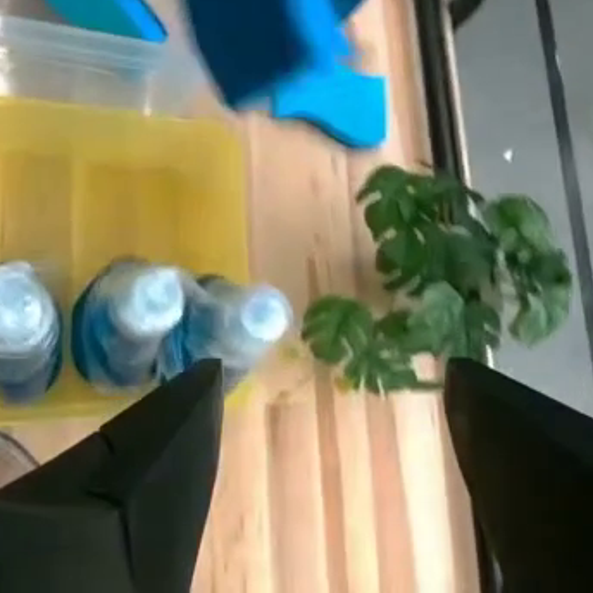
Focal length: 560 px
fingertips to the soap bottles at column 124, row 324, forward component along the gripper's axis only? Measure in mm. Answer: approx. 114 mm
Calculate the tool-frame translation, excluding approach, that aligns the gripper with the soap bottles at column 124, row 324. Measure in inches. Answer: 3.1 in to the left / 1.6 in down
